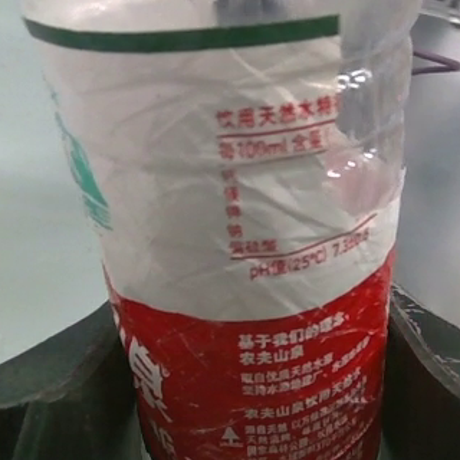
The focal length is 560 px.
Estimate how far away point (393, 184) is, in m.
0.087
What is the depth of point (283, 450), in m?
0.095
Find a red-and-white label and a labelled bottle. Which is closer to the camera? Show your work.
Red-and-white label: pixel (258, 411), depth: about 9.0 cm
Labelled bottle: pixel (219, 6), depth: about 6.7 cm
Depths: 6.7 < 9.0
Closer to the camera: labelled bottle
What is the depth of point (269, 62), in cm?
7.0
